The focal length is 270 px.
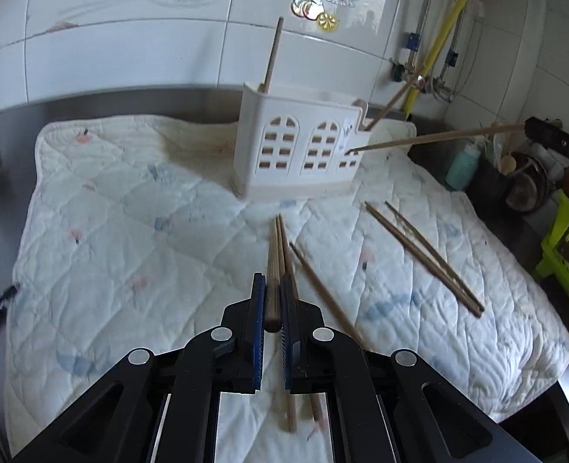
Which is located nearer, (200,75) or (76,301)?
(76,301)

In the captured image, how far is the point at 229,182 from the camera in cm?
36.9

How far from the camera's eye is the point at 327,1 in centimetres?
33.1

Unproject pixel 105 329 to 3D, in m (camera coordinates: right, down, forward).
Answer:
(-0.147, 0.084, 0.176)

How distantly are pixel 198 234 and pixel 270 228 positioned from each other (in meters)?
0.085

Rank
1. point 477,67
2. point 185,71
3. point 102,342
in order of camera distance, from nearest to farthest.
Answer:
point 102,342, point 185,71, point 477,67

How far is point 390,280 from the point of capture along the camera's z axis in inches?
11.64

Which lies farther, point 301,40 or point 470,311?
point 301,40

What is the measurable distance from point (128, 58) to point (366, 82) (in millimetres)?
455

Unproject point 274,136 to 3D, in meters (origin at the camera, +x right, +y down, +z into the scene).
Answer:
(-0.011, -0.111, 0.301)

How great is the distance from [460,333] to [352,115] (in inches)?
12.02

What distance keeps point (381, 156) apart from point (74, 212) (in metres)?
0.607

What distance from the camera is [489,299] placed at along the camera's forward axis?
0.304 meters

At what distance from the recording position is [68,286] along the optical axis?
0.619 feet

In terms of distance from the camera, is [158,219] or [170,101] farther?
[170,101]

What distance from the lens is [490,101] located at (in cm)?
49.7

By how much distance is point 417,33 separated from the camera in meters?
0.394

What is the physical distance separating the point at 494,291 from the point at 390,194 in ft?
0.830

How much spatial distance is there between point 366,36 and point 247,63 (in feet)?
0.821

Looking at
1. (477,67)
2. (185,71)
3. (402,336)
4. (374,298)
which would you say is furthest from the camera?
(477,67)

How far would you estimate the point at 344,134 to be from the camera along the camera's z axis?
13.21 inches

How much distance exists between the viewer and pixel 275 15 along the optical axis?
0.326 m

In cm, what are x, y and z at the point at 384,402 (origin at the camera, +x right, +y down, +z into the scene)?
(3.1, 5.2, 6.5)
